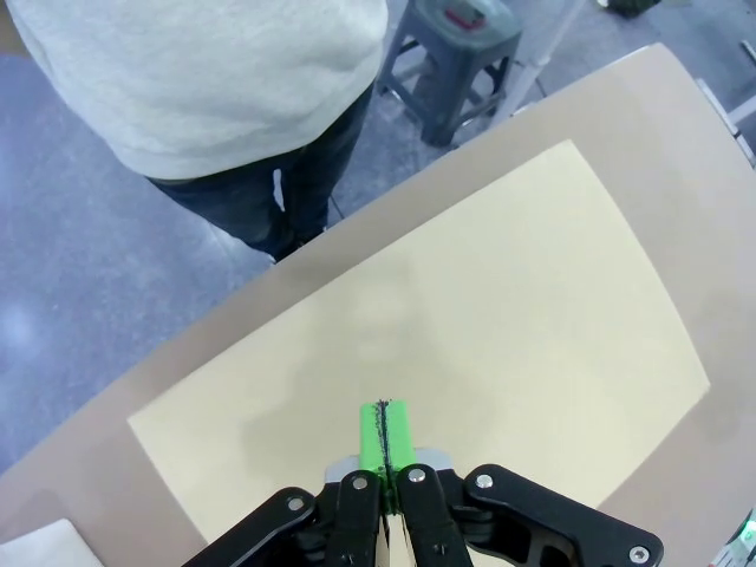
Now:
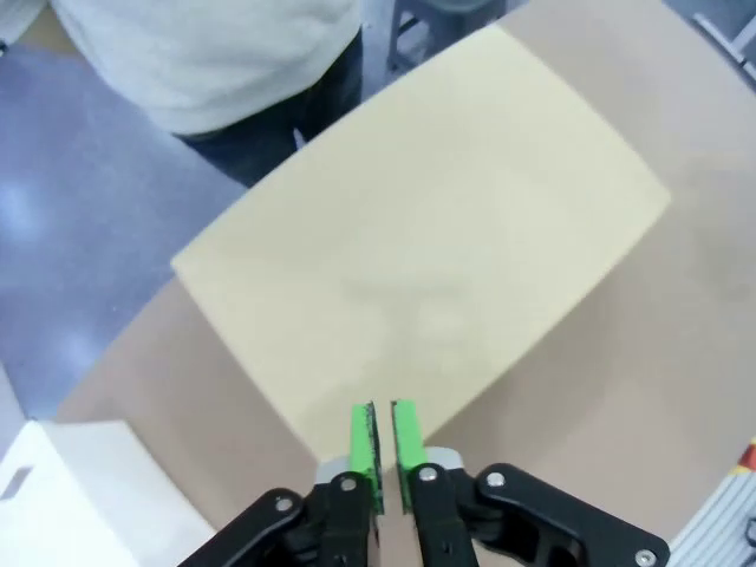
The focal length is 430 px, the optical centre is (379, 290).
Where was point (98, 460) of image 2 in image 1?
out of view
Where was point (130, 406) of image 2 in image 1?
[74, 505]
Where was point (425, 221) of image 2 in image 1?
[458, 420]
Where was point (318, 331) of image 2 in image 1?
hidden
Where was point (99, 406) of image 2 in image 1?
[40, 496]
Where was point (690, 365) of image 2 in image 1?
[670, 507]
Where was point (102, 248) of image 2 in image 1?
[50, 238]
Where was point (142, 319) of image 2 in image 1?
[86, 414]
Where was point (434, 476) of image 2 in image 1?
on the gripper
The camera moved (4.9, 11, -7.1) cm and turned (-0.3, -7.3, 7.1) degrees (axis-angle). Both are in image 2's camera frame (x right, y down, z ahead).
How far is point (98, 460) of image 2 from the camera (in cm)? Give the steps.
In image 1: out of view, so can't triangulate
Estimated depth ≈ 31.3 cm
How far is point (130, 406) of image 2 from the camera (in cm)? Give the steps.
In image 1: (74, 505)
Lens distortion: too large to triangulate
Estimated depth ≈ 40.8 cm
